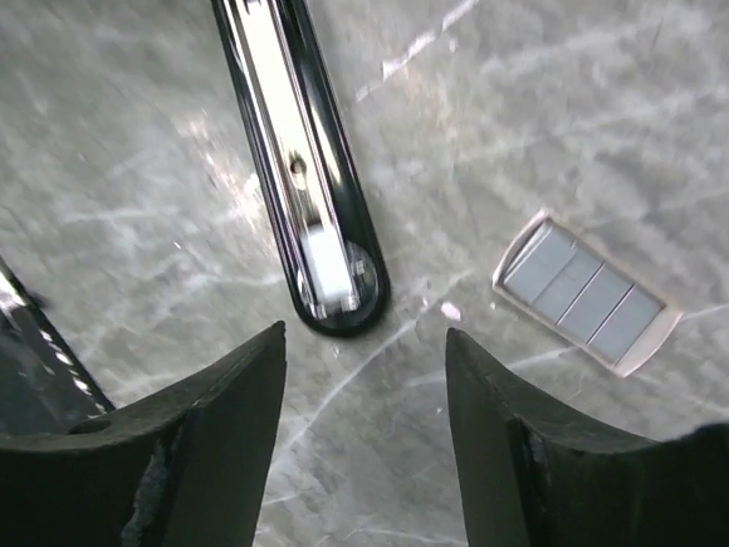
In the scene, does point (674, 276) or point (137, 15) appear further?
point (137, 15)

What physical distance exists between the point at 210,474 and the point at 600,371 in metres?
0.146

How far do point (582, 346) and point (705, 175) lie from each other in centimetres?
7.5

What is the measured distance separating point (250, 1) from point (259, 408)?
0.153 meters

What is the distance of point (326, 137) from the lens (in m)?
0.187

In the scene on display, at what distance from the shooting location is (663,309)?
0.168 meters

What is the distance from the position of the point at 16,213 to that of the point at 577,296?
0.224 metres

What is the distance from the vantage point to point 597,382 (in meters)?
0.178

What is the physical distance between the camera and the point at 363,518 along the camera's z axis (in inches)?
7.61

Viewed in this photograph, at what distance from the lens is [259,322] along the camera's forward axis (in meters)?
0.195

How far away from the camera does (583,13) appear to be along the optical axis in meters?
0.173

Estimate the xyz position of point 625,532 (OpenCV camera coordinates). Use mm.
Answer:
(24, 24, 45)

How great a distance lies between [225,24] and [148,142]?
0.178 ft

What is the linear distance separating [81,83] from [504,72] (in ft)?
0.542

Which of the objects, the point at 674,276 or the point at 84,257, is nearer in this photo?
the point at 674,276

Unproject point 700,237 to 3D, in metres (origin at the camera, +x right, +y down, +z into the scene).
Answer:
(0.120, -0.013, 0.171)

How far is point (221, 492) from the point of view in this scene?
91mm

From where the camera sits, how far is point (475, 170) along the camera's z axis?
0.593 ft

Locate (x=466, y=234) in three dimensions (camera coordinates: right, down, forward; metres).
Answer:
(0.038, -0.014, 0.182)

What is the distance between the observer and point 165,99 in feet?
0.642

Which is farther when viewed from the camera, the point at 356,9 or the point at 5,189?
the point at 5,189
